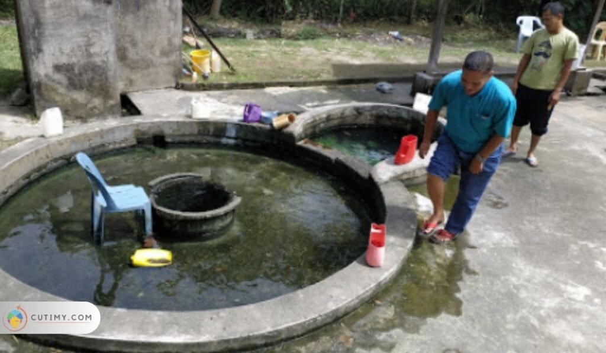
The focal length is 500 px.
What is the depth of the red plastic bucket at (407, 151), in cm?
587.5
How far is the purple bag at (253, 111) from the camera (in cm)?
714.5
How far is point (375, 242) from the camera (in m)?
4.199
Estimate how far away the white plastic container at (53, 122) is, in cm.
619.9
